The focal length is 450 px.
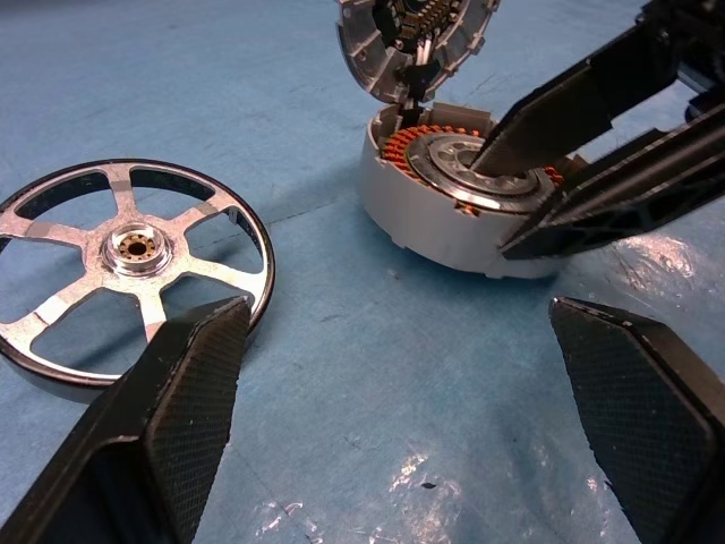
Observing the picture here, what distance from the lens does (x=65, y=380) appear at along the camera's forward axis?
0.352 ft

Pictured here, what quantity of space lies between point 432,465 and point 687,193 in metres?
0.098

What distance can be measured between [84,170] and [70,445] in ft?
0.378

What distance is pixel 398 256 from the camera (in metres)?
0.176

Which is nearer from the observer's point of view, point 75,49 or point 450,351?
point 450,351

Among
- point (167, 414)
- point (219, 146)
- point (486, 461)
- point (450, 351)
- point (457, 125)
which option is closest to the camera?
point (167, 414)

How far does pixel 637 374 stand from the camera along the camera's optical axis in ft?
0.234

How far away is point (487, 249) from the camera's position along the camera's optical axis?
0.153m

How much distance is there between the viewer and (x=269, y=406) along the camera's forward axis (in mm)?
130

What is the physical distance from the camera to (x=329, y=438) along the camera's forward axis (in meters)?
0.125

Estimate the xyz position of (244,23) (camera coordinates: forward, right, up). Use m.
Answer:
(0.342, -0.092, 0.194)

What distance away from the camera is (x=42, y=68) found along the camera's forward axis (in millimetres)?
271

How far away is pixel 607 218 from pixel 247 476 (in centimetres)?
12.0

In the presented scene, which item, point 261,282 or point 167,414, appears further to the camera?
point 261,282

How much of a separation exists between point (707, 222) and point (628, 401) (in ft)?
0.585

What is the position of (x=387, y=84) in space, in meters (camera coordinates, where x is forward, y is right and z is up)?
(0.167, 0.009, 0.071)

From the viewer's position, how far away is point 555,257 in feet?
0.482

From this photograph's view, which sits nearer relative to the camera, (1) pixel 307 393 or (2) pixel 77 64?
(1) pixel 307 393

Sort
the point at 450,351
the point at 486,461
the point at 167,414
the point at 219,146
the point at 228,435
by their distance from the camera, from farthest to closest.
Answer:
the point at 219,146
the point at 450,351
the point at 486,461
the point at 228,435
the point at 167,414

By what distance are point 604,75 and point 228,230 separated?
15.0 cm

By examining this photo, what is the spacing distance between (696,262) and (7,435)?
0.248 meters

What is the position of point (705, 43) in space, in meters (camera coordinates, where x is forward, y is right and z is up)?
(0.128, 0.099, 0.067)

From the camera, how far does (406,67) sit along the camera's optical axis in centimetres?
16.5
